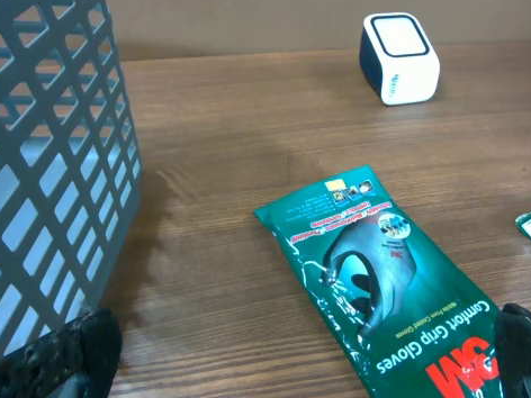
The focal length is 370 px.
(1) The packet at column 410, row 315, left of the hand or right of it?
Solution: Right
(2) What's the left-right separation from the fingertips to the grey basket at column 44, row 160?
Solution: 14.1cm to the left
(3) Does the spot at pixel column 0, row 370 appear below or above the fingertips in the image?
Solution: Below
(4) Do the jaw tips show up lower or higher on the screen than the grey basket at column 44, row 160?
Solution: Lower
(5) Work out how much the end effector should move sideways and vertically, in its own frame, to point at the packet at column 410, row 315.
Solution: 8.0cm to the right; 13.9cm down
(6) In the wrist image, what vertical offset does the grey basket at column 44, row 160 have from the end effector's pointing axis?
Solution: 0.5cm up
